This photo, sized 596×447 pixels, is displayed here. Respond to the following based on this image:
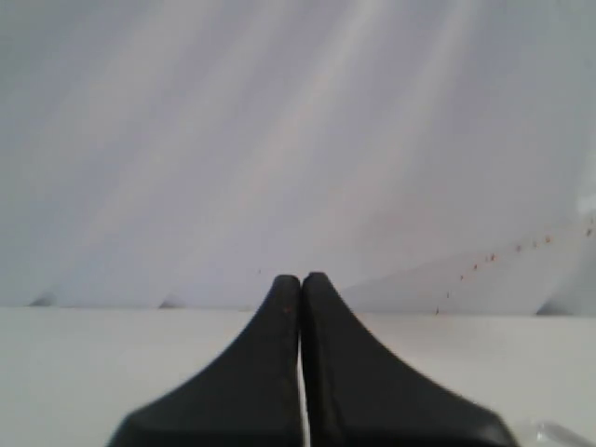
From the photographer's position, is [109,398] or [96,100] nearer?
[109,398]

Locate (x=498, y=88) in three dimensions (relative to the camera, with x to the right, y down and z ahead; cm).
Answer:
(26.9, -15.3, 61.6)

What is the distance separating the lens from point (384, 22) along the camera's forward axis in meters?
0.598

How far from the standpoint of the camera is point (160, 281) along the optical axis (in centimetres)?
71.7

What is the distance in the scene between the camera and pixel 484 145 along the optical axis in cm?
64.4

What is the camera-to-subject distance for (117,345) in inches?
24.28

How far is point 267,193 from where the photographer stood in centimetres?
67.1

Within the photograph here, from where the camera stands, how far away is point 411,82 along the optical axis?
62.0 cm

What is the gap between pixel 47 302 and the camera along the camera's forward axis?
0.732 metres

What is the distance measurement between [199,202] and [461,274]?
0.422 m

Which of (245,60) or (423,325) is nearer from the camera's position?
(245,60)

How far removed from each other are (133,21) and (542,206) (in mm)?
616

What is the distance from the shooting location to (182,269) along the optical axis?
710 mm

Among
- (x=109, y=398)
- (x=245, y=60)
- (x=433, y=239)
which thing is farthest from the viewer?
(x=433, y=239)

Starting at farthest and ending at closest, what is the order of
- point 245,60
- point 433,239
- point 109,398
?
1. point 433,239
2. point 245,60
3. point 109,398

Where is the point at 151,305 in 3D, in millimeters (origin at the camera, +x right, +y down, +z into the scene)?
(-231, 164, 733)

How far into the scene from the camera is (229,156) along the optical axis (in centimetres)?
65.4

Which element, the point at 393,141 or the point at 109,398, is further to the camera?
the point at 393,141

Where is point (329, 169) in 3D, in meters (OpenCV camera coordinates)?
(0.047, -0.049, 0.660)

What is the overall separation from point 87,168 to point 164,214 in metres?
0.125

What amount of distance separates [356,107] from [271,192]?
0.560 ft

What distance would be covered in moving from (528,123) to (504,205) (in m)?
0.121

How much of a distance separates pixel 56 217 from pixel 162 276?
17.7cm
